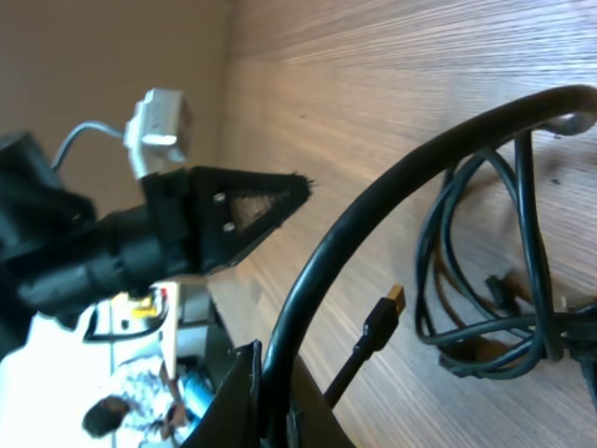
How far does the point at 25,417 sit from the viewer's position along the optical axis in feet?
7.892

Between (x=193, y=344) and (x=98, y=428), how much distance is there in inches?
28.35

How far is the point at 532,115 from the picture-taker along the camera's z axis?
88 mm

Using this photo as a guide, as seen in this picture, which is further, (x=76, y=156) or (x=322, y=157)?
(x=76, y=156)

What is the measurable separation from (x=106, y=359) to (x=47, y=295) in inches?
103.19

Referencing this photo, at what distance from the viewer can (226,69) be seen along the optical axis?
2.598 feet

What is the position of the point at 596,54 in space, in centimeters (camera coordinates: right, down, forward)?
(14.5, -8.3, 20.4)

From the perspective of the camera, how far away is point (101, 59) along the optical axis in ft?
2.338

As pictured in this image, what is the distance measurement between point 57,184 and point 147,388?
251.8cm

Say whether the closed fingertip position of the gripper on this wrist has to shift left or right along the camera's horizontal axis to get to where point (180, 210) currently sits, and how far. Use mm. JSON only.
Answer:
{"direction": "left", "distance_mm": 67}

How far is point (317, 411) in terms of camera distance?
2.57 inches

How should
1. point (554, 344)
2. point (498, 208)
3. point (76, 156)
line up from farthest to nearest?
point (76, 156) → point (498, 208) → point (554, 344)

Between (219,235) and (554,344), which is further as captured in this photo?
(219,235)

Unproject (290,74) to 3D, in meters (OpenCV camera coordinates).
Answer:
(-0.011, -0.194, 0.522)

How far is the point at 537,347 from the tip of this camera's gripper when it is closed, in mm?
174

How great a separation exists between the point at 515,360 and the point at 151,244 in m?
0.229

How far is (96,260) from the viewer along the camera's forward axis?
253 millimetres

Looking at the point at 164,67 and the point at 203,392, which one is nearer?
the point at 164,67

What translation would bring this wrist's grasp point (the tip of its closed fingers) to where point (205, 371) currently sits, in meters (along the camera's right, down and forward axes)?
(-0.565, 0.869, 2.344)

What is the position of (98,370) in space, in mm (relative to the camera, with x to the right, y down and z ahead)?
(-1284, 940, 2501)

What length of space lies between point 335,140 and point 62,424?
2.946 m

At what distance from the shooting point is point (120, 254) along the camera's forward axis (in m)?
0.254

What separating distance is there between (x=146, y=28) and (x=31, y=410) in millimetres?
2673

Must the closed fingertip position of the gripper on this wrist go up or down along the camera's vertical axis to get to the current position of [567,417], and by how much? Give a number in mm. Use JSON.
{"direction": "down", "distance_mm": 67}

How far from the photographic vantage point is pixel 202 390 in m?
2.297

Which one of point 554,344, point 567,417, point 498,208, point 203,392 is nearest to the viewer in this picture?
point 554,344

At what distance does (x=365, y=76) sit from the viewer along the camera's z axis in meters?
0.375
